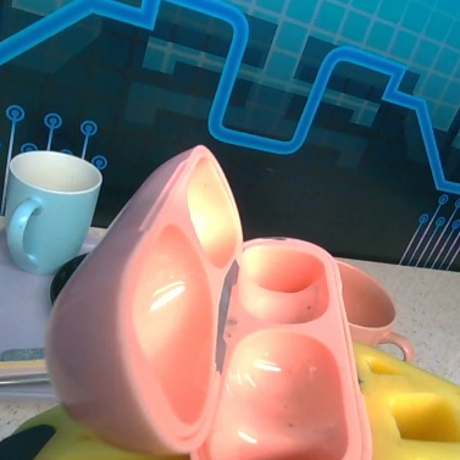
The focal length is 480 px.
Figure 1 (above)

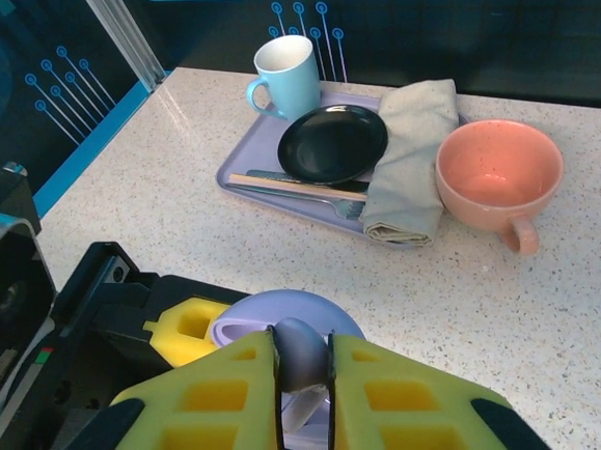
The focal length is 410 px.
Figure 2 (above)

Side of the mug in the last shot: right.
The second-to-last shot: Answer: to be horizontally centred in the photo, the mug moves right.
